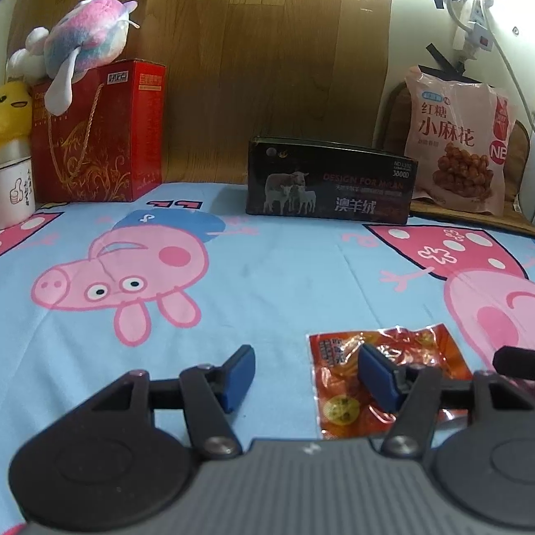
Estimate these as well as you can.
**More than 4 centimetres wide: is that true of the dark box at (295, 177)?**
yes

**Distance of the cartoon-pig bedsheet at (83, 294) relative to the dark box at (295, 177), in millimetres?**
Best guess: 243 millimetres.

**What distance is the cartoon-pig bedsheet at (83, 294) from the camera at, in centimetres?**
About 18.2 centimetres from the camera.

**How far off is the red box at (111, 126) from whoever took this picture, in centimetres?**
Estimated at 30.1 centimetres.

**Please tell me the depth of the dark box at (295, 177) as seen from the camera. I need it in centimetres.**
32.7 centimetres from the camera.

